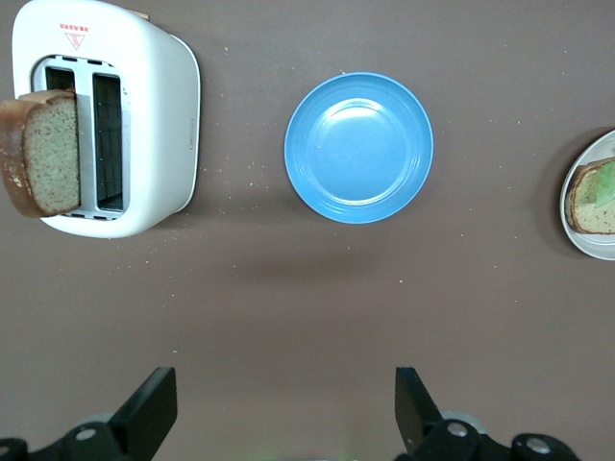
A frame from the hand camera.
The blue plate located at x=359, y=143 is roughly 19.7 centimeters across.
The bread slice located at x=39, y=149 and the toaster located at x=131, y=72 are 10.3 centimeters apart.
